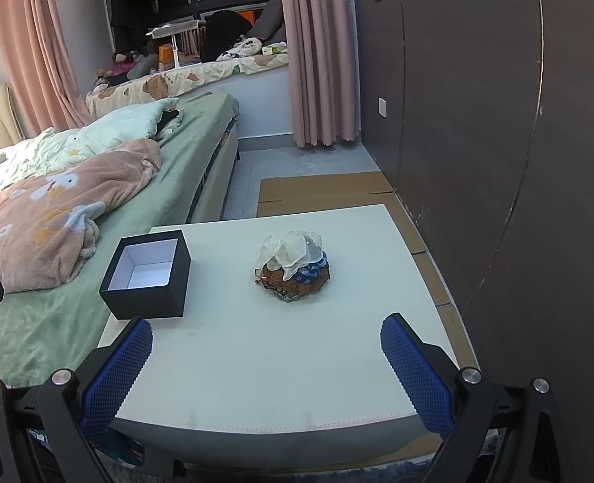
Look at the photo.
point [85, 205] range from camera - 50.9 centimeters
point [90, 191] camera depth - 54.3 centimeters
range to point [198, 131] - 100.9 centimeters
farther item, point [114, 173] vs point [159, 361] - point [114, 173]
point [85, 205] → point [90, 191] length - 5.3 centimeters
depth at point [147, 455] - 34.2 centimeters
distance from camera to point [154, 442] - 31.8 centimeters
